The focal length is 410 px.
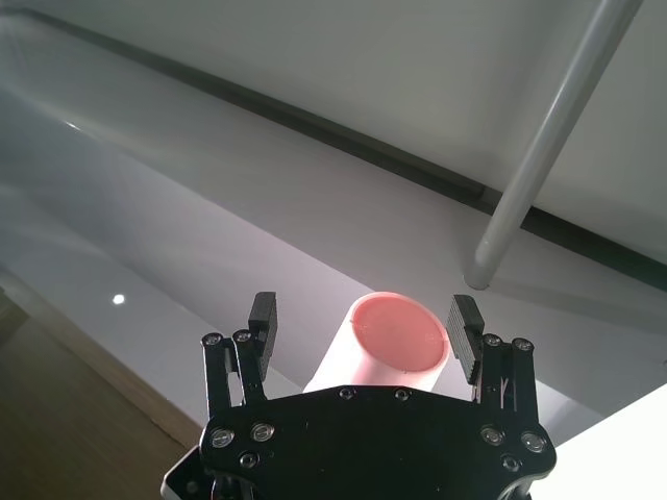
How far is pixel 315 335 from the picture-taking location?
927mm

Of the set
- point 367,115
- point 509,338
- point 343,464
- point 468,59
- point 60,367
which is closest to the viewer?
point 343,464

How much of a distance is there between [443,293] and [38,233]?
1.451 meters

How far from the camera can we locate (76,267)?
1.370 meters

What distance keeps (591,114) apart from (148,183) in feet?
3.001

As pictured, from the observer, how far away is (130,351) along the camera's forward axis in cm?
118.8

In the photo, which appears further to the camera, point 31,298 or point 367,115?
point 31,298

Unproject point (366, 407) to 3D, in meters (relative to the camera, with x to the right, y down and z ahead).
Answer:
(0.008, 0.041, 0.111)

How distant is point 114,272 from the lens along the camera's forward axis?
4.457ft

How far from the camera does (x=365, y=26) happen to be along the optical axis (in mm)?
843

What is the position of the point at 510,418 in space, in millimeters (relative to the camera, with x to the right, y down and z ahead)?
(46, 43, 108)

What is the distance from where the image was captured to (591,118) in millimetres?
701

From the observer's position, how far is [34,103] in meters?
1.073

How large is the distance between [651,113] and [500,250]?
318 millimetres

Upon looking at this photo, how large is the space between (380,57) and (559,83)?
433mm

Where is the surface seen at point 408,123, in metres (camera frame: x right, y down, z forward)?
(0.162, -0.294, 0.919)

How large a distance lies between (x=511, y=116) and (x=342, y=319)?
1.668ft

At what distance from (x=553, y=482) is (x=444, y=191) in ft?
2.083

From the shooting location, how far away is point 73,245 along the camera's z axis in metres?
1.418

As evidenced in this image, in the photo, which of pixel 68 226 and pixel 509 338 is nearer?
pixel 509 338

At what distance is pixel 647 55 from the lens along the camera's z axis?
616mm

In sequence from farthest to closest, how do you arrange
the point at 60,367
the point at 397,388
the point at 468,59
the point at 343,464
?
the point at 60,367
the point at 468,59
the point at 397,388
the point at 343,464
